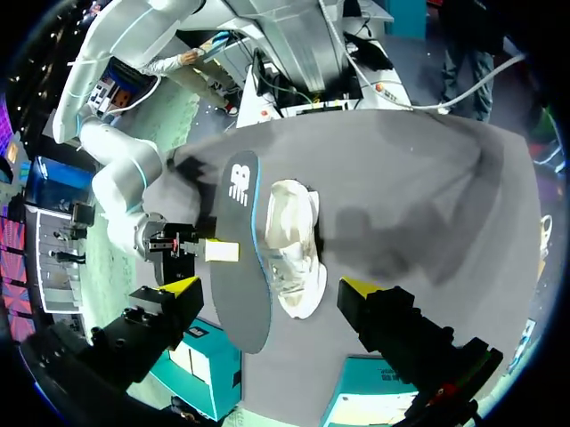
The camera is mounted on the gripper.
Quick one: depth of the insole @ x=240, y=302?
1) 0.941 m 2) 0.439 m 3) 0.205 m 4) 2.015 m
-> 3
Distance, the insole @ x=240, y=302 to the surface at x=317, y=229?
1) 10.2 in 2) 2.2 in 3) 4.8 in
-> 1
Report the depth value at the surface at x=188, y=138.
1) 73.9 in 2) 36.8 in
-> 1
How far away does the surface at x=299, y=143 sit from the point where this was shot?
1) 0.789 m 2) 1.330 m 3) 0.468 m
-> 3
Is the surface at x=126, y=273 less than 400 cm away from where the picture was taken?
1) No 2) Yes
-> 2
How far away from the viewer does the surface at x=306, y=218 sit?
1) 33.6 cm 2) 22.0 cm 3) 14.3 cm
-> 1
